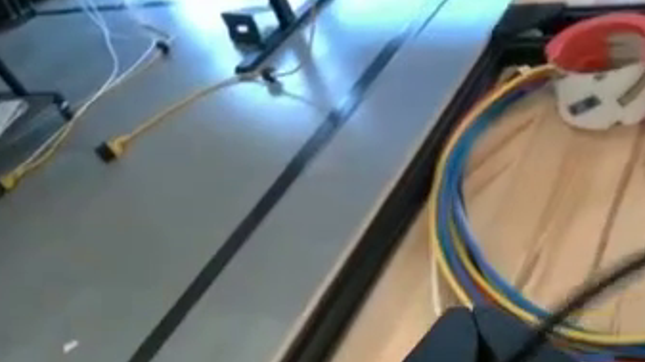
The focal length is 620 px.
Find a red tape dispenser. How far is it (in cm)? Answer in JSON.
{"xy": [644, 69], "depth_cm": 45.0}
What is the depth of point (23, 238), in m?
2.234
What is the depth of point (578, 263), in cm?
40.3
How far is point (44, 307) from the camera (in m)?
1.907
